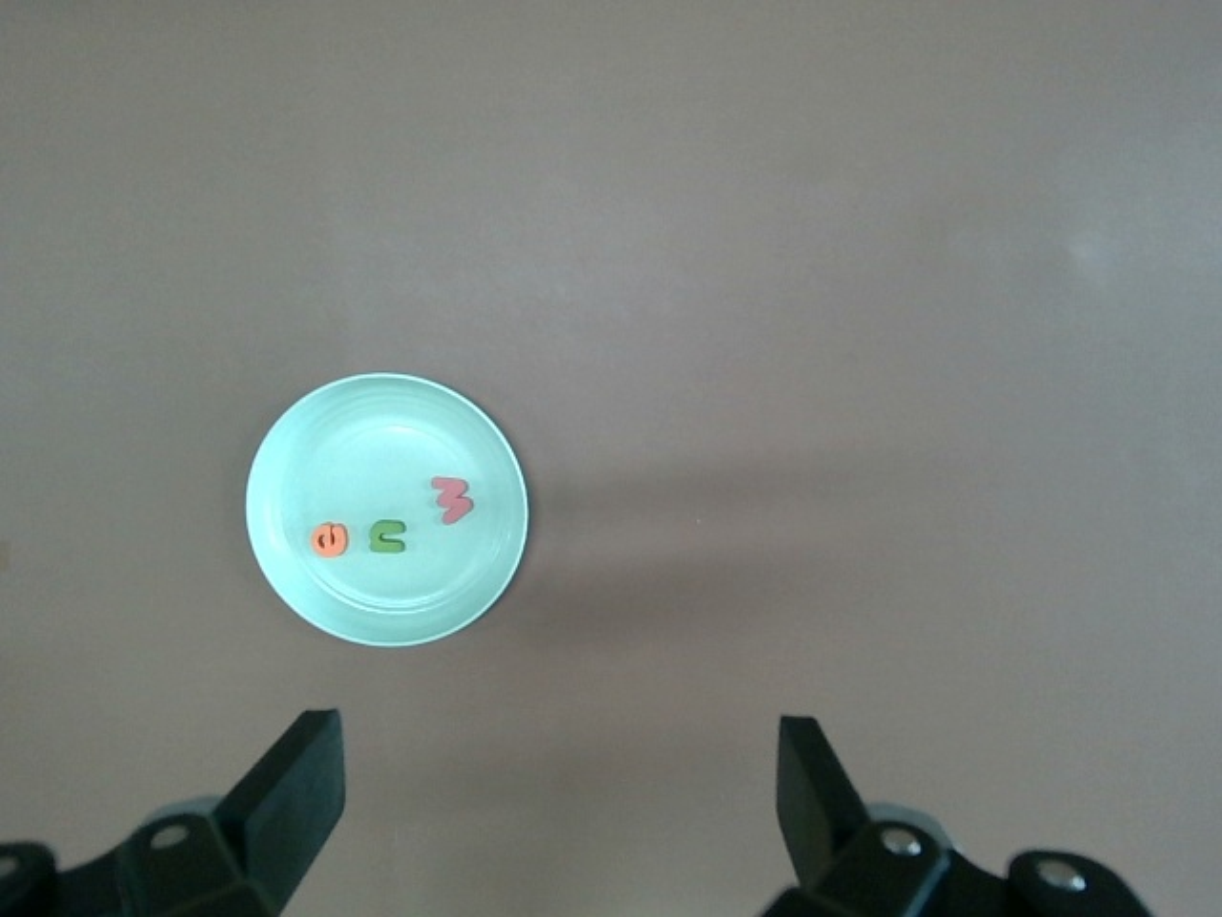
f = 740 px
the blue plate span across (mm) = 199
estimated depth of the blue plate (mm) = 544
